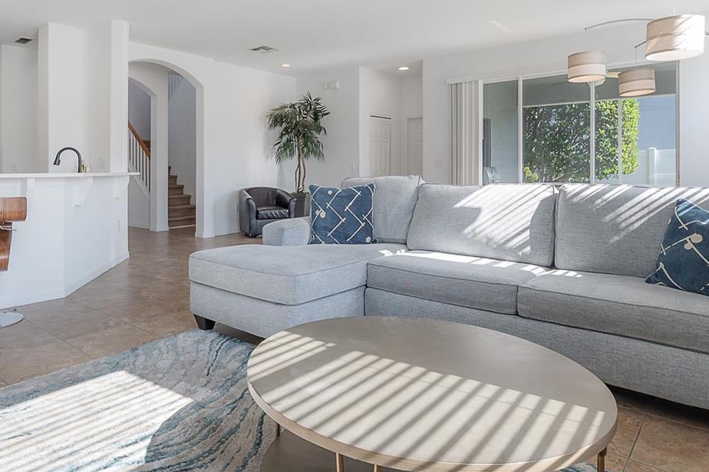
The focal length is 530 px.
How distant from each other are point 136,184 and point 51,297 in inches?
201

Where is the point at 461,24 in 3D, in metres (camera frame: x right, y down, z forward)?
(1.19, -2.42, 6.04)

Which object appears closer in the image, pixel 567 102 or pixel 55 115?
pixel 55 115

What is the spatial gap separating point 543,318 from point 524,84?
5236 millimetres

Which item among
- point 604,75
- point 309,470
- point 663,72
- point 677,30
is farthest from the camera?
point 663,72

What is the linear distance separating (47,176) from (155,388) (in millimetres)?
2377

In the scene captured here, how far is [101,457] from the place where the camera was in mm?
1858

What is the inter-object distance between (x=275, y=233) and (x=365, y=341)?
6.41 ft

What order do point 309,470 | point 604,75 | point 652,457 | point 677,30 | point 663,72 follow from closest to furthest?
1. point 309,470
2. point 652,457
3. point 677,30
4. point 604,75
5. point 663,72

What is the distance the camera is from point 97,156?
5636 millimetres

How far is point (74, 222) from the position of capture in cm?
435

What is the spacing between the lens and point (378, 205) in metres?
4.00

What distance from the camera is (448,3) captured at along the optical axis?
5.16 meters

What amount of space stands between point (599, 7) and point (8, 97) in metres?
6.94

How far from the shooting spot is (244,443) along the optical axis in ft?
6.67

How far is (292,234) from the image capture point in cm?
375

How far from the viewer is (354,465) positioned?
1789 millimetres

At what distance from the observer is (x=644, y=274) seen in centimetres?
302

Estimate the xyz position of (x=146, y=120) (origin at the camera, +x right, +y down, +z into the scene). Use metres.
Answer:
(-4.16, -2.29, 9.85)

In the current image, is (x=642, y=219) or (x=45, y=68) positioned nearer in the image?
(x=642, y=219)

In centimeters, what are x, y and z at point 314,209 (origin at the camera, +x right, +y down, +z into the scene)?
(-31, -21, 392)

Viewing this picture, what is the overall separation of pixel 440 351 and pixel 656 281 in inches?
57.0
